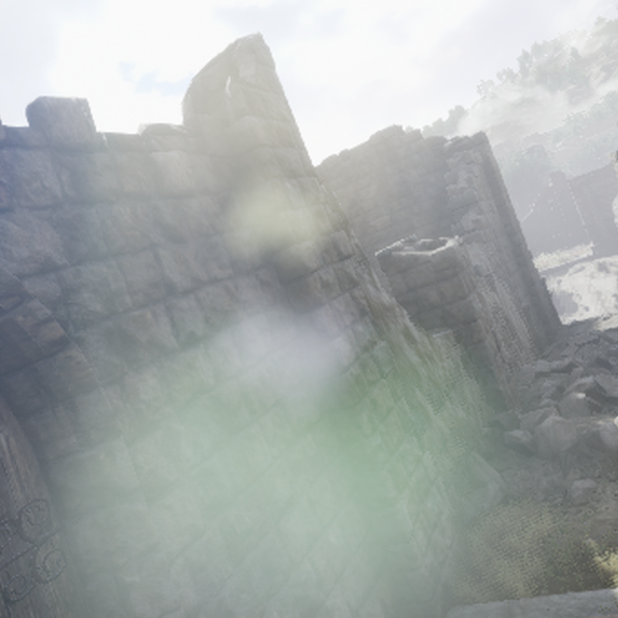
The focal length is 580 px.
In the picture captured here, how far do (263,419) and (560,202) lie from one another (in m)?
57.2

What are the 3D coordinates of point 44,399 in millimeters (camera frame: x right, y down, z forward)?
(-1674, 562, 3620)

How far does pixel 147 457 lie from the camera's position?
397 centimetres

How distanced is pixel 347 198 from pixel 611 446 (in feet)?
48.7

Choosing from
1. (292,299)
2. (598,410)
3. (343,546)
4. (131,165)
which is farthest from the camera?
(598,410)

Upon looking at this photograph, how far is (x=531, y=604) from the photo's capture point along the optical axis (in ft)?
19.5

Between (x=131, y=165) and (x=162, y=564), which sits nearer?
(x=162, y=564)

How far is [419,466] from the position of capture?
6.92 metres

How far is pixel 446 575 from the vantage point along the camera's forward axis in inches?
260

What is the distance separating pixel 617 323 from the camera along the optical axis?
1880cm

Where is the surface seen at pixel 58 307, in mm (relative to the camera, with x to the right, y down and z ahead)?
(-1611, -20, 3654)

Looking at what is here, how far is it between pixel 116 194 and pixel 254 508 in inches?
107

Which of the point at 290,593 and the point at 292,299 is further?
the point at 292,299

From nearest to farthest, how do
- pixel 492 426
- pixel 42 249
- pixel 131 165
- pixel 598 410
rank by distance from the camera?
pixel 42 249, pixel 131 165, pixel 492 426, pixel 598 410

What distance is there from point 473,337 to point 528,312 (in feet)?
26.0

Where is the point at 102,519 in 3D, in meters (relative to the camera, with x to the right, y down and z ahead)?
(-1.31, 1.31, 3.67)

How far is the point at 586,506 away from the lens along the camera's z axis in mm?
7860

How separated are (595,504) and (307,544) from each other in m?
4.55

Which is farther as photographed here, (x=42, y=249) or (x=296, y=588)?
(x=296, y=588)

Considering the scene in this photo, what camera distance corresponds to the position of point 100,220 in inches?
164

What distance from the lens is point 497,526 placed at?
765 centimetres

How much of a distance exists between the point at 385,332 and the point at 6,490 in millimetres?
5449

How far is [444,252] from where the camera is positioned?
35.7 feet
